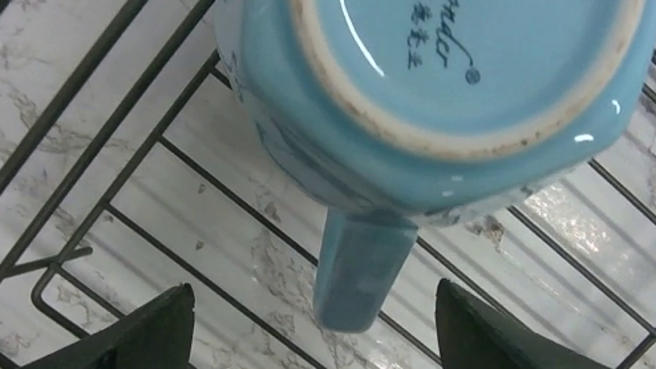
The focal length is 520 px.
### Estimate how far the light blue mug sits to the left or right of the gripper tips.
From here, 1.6 cm to the right.

